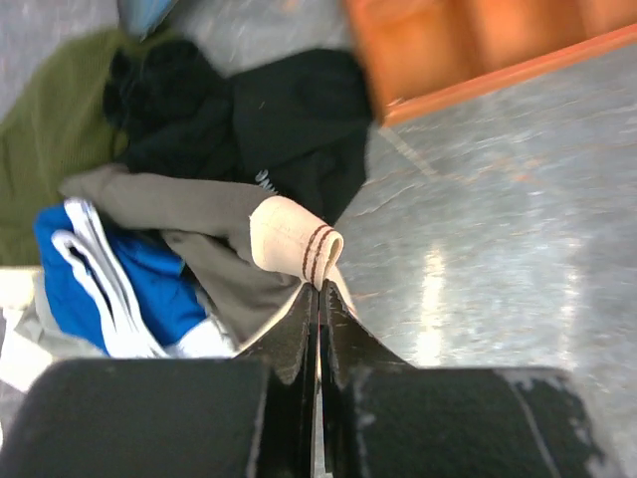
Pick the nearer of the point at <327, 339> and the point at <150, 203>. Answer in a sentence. Of the point at <327, 339> and the point at <150, 203>, the lower depth value goes to the point at <327, 339>.
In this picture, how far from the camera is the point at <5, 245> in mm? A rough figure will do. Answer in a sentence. The depth of the point at <5, 245> is 324 mm.
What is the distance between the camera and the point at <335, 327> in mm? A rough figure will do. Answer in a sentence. The distance between the lens and the point at <335, 327> is 97 mm.
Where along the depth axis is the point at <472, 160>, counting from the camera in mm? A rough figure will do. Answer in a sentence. The camera is separated from the point at <472, 160> by 350 mm.
